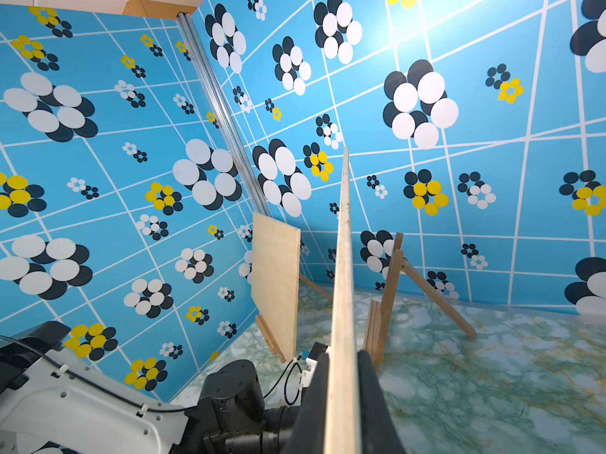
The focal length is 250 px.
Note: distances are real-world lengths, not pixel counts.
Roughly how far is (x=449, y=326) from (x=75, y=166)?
0.961 m

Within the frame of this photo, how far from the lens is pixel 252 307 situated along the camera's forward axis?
978mm

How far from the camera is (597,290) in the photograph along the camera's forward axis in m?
0.430

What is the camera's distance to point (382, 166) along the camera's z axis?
62.7cm

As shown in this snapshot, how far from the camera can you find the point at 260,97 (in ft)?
2.606

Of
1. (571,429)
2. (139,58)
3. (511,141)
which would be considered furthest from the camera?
(139,58)

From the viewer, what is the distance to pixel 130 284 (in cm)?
74.5

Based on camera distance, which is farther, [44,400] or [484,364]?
[484,364]

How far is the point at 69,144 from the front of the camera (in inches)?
26.46

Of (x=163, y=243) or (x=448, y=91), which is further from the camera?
(x=163, y=243)

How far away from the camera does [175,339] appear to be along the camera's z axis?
0.811 m

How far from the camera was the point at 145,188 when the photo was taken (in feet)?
2.531

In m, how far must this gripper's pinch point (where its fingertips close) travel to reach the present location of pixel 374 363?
0.481

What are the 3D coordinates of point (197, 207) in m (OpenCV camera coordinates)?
(-0.333, -0.060, 0.864)

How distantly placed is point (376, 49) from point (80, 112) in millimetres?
723

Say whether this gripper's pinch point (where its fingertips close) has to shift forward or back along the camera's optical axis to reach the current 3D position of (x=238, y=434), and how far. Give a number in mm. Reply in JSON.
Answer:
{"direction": "forward", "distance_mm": 228}

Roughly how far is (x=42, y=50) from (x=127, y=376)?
758 millimetres

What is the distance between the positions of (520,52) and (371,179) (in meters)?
0.367

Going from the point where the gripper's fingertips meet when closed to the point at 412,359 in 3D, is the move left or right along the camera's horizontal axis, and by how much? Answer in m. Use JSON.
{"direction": "right", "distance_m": 0.227}

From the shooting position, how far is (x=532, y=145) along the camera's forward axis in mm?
416

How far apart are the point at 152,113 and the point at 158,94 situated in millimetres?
62

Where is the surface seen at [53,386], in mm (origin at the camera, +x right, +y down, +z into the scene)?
(-249, 150, 292)

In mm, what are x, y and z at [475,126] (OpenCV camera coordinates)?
(345, -186, 465)

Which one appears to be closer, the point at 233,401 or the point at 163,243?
the point at 233,401

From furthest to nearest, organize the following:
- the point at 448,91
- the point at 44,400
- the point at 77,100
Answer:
the point at 77,100
the point at 448,91
the point at 44,400

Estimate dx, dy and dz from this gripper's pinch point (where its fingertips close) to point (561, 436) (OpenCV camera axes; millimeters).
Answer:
(357, 233, 230)

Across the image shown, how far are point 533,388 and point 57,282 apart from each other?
3.253ft
